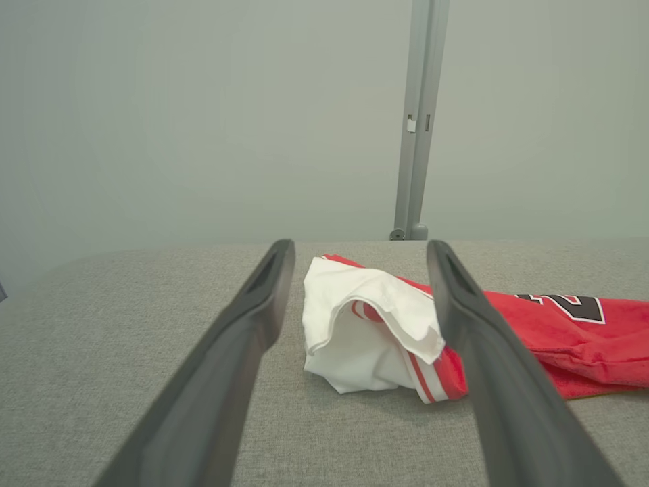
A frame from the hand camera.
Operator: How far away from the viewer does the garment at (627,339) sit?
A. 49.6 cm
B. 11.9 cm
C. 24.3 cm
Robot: C
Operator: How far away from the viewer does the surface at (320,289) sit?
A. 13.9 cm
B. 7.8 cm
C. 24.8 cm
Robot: C
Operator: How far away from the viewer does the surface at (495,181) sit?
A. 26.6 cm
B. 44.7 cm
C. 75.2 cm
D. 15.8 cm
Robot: C
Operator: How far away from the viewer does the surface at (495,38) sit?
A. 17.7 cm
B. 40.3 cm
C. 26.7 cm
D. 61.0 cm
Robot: D
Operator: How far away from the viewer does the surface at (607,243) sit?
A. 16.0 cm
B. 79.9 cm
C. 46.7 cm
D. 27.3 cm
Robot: C
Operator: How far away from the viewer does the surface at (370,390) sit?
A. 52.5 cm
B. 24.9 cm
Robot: B
